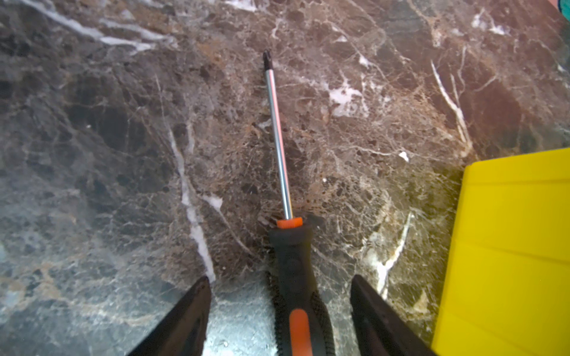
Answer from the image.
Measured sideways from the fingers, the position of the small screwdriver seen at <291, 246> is 7 mm to the right.
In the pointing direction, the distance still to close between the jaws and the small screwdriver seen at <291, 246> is 17 mm.
